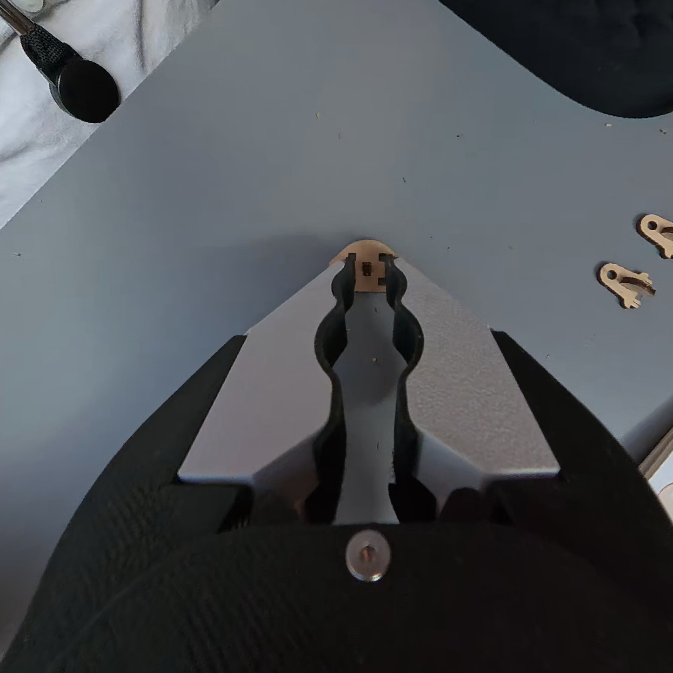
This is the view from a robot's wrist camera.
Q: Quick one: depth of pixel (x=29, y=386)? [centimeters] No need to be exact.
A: In camera coordinates, pixel (x=29, y=386) has a depth of 18 centimeters.
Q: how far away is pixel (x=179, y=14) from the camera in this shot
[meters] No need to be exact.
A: The camera sees pixel (x=179, y=14) at a depth of 0.22 meters.
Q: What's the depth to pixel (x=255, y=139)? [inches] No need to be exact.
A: Pixel (x=255, y=139) sits 6 inches from the camera.
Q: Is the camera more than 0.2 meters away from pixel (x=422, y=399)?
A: No.
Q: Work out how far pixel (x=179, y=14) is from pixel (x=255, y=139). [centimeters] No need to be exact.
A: The straight-line distance between pixel (x=179, y=14) and pixel (x=255, y=139) is 14 centimeters.
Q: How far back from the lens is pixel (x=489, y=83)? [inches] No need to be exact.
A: The camera sees pixel (x=489, y=83) at a depth of 6 inches.
